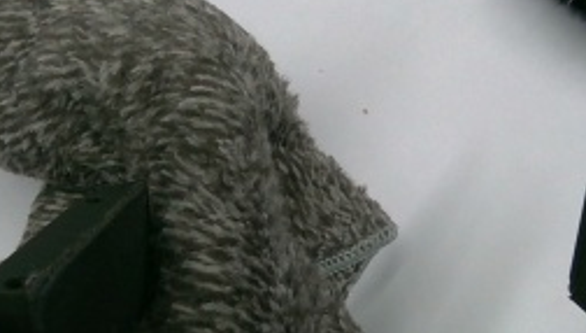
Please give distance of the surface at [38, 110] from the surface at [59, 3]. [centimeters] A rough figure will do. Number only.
3
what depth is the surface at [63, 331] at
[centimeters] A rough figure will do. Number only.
7
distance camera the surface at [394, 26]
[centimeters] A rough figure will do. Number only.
20
